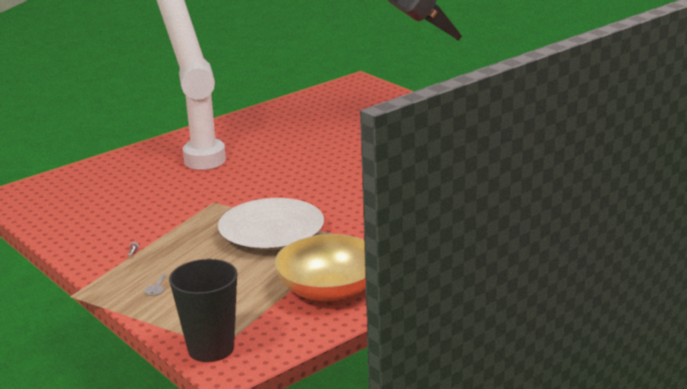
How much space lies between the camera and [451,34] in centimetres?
197.4

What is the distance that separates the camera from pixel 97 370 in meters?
2.557

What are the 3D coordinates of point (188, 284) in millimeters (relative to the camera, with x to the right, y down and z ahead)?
(-205, 120, 1488)

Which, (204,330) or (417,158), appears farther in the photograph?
(204,330)

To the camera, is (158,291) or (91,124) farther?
(91,124)

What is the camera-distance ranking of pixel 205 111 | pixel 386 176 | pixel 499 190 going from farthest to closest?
1. pixel 205 111
2. pixel 499 190
3. pixel 386 176

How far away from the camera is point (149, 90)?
4.153m

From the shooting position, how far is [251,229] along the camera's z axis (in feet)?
5.877

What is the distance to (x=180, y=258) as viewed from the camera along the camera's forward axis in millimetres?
1725

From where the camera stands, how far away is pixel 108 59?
14.697ft

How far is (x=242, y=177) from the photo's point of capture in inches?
77.91

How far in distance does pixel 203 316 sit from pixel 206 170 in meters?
0.615

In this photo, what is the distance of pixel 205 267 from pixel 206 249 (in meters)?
0.259

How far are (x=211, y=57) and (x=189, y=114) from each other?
2524 mm

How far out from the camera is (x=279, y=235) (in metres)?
1.771

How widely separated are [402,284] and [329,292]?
0.524 m

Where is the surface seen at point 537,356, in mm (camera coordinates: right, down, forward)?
(209, 174, 1212)
